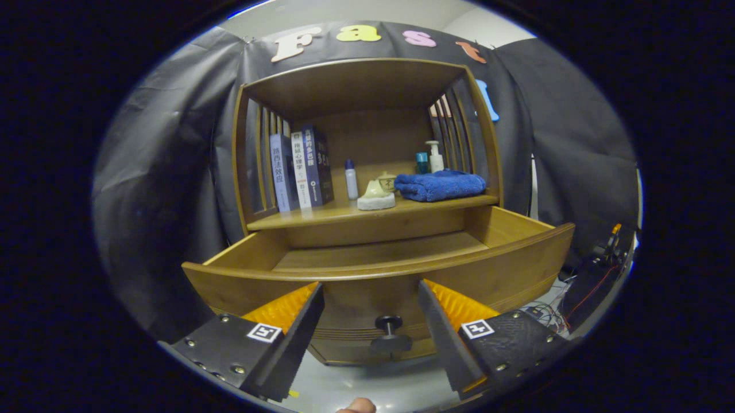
Prompt: the camera and the folded blue towel at (x=440, y=184) more than 20 cm apart? Format: JSON
Response: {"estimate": true}

Prompt: I want to know how far the tabletop at (x=344, y=213) is from the folded blue towel at (x=440, y=184). In centimetres, please. Format: JSON
Response: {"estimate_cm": 19.5}

Prompt: Is the tabletop at (x=344, y=213) nearer than 80 cm to the camera or not? Format: JSON
Response: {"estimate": true}

